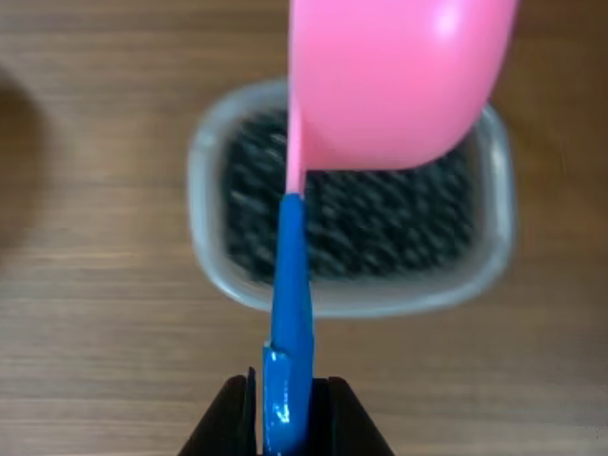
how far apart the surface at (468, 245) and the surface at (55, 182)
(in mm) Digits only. 257
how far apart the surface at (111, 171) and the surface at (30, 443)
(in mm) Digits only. 182
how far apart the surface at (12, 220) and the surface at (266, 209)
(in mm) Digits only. 175
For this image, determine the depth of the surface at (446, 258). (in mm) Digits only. 294
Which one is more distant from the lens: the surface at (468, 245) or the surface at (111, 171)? surface at (111, 171)
